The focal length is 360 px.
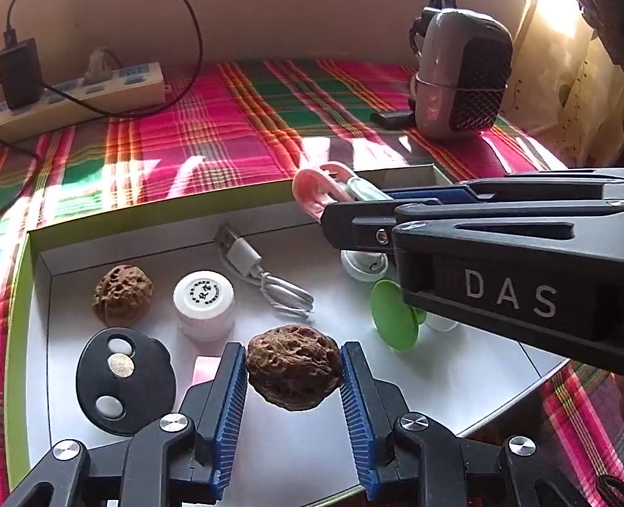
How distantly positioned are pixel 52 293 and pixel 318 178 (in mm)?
149

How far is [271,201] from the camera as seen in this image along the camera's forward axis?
0.630 ft

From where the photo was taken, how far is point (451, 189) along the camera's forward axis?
0.417 ft

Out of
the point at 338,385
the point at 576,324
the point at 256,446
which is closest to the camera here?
the point at 576,324

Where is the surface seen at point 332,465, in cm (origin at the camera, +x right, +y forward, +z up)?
(0.9, 12.5, -8.3)

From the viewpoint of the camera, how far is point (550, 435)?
0.141 meters

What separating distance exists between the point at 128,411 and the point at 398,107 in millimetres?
390

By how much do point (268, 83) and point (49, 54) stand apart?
279 millimetres

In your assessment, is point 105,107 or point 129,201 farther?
point 105,107

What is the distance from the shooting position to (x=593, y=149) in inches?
24.15

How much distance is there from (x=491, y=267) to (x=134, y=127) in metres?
0.313

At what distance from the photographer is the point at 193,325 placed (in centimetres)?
14.4

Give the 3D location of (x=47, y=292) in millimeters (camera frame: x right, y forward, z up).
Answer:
(-137, 151, -20)

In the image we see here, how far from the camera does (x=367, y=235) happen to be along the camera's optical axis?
12.2 cm

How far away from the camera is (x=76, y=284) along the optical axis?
6.36 inches

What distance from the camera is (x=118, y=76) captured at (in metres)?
0.308

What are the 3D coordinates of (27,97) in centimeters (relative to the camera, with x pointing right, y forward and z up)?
(-28.4, 25.7, 16.1)

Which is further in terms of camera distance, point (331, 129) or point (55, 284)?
point (331, 129)

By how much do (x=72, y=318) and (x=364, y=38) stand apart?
1.701ft

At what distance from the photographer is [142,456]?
0.062m

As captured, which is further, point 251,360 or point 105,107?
point 105,107

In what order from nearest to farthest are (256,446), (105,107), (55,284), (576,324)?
1. (576,324)
2. (256,446)
3. (55,284)
4. (105,107)

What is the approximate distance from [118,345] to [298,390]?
0.077m
